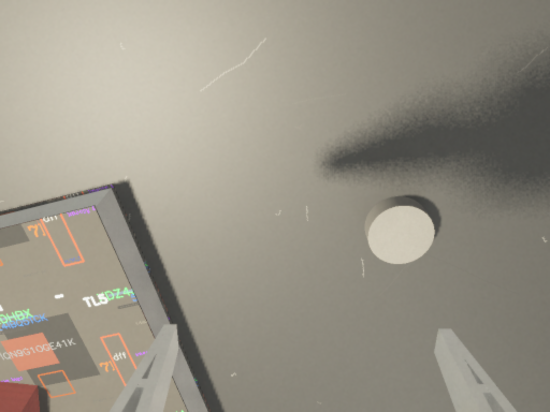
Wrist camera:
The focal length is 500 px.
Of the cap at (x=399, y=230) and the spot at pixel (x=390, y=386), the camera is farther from the spot at pixel (x=390, y=386).
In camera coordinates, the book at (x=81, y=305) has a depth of 265 mm.
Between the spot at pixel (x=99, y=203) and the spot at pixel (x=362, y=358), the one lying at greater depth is the spot at pixel (x=362, y=358).
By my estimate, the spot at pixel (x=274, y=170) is 263 mm from the camera.
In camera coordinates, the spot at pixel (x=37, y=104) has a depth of 251 mm.
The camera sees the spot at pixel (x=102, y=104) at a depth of 250 mm.
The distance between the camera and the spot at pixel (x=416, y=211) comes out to 258 mm.
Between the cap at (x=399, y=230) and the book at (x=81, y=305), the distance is 174 mm.
